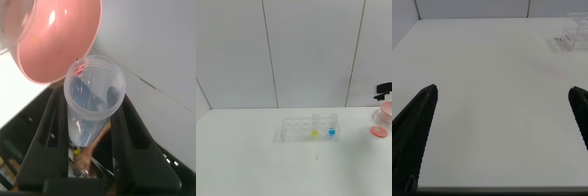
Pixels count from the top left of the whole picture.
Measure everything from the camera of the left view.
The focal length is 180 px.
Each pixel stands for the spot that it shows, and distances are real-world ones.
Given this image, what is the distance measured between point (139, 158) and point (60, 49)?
0.259 meters

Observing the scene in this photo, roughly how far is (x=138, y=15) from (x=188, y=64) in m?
0.115

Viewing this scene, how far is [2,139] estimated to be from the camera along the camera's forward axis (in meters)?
0.798

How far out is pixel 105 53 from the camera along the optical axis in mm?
461

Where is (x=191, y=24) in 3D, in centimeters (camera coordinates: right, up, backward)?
(12.7, 10.0, -26.2)

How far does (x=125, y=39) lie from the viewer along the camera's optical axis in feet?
1.231

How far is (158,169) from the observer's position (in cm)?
7.3

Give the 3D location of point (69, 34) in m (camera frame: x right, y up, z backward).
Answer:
(-0.049, 0.107, -0.296)

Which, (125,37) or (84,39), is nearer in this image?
(84,39)

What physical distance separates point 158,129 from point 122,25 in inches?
13.33

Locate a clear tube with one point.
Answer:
[92, 95]

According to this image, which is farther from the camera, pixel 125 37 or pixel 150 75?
pixel 150 75

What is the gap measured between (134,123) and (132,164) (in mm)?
24

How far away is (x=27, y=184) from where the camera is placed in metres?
0.062

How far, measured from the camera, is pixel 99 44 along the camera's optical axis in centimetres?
45.1

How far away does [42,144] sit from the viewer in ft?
0.258

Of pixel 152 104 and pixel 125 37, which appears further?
pixel 152 104

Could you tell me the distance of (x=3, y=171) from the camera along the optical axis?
0.760m
